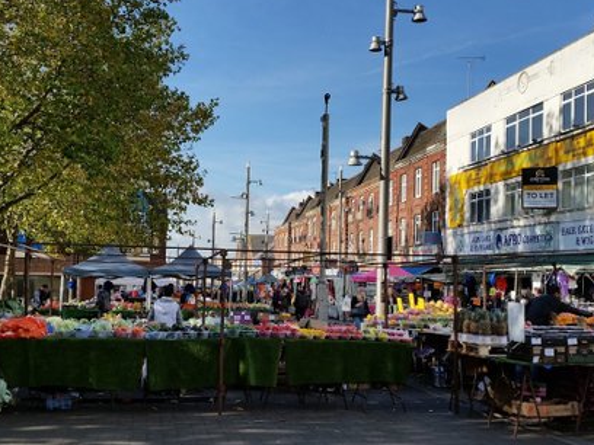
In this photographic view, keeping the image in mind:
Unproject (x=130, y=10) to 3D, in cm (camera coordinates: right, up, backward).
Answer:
(-459, 584, -2204)

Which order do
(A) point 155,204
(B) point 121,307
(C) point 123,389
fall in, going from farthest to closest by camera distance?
(A) point 155,204 > (B) point 121,307 > (C) point 123,389

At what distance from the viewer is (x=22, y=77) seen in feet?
55.5

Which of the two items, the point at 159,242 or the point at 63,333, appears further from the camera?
the point at 159,242

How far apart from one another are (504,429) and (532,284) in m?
22.3

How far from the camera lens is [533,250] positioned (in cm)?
3257

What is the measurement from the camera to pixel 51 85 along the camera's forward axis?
17.4 m

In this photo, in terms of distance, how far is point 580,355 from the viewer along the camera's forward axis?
32.9 ft

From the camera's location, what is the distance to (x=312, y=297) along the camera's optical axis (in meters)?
35.3

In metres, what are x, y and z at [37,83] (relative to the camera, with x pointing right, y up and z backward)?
(-5.53, 2.96, -17.04)

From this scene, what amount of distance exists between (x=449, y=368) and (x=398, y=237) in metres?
37.9

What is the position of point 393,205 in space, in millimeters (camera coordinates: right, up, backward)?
(6619, 1139, -54028)

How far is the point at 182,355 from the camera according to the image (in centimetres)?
1170

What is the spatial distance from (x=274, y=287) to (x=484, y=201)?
51.4 ft

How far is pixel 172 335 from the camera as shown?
12116 millimetres

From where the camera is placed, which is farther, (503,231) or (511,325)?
(503,231)

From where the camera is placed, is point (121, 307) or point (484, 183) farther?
point (484, 183)

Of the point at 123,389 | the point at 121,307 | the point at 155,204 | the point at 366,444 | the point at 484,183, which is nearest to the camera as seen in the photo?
the point at 366,444

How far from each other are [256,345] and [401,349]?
2310 millimetres

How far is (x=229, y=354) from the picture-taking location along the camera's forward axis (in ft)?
38.8

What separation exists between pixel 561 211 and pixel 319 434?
76.2 feet

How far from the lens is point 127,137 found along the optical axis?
79.5 ft

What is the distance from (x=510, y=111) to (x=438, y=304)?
1768cm
